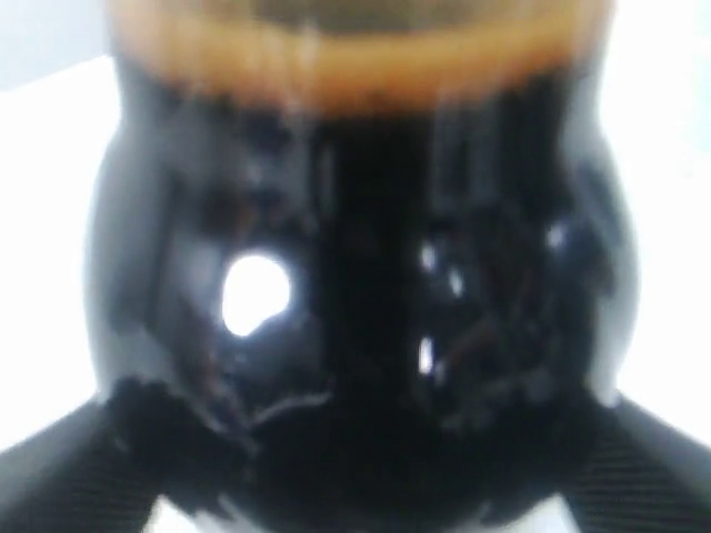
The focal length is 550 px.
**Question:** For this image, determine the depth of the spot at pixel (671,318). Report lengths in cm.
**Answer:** It's roughly 27.8 cm from the lens.

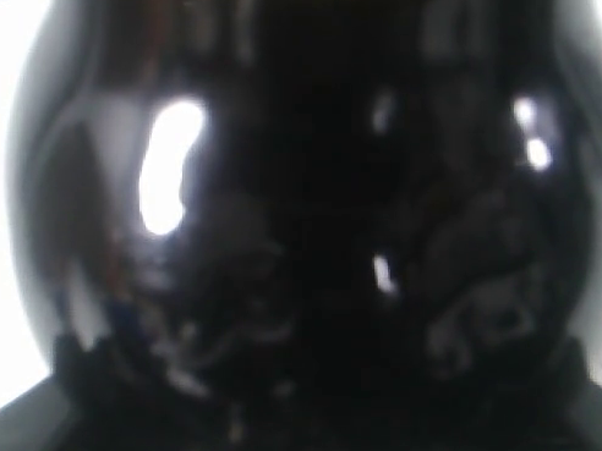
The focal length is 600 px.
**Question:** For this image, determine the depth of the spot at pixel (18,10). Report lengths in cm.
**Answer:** It's roughly 46.5 cm from the lens.

